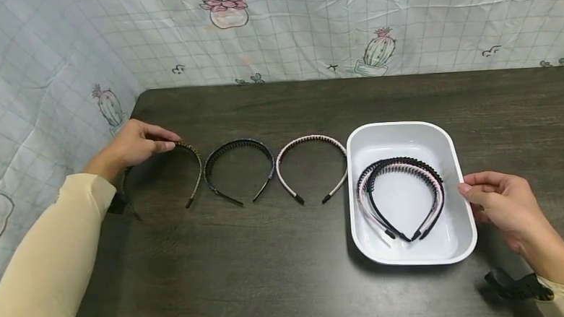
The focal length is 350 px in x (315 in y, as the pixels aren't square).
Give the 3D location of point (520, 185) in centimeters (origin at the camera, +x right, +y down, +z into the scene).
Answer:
(30.2, 3.8, 41.9)

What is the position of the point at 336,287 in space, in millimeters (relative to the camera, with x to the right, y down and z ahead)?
(78, 201, 500)

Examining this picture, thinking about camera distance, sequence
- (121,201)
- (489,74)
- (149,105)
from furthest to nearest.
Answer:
(149,105)
(489,74)
(121,201)

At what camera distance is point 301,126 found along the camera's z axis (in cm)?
65.7

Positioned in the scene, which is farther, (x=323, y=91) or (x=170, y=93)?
(x=170, y=93)

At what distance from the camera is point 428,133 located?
53.6 cm

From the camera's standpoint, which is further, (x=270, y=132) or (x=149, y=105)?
(x=149, y=105)

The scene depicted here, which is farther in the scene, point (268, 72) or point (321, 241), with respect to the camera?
point (268, 72)

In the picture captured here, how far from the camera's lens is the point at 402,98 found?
65.9 centimetres

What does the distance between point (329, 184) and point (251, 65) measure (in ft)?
1.035

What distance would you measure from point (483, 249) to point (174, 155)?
55.1 centimetres

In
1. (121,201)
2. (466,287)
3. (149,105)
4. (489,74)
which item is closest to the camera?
(466,287)

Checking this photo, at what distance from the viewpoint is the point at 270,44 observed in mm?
644

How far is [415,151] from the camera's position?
553mm

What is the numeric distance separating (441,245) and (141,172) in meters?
0.527

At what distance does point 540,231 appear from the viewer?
1.215 feet

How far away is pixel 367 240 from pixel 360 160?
0.146 m

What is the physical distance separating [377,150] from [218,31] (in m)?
0.368

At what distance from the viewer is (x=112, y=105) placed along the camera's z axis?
68.4cm

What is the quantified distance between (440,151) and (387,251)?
196mm

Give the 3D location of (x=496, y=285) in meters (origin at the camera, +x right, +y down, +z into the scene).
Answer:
(0.266, 0.175, 0.422)

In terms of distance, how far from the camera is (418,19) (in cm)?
57.6

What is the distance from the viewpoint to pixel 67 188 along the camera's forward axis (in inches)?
18.67
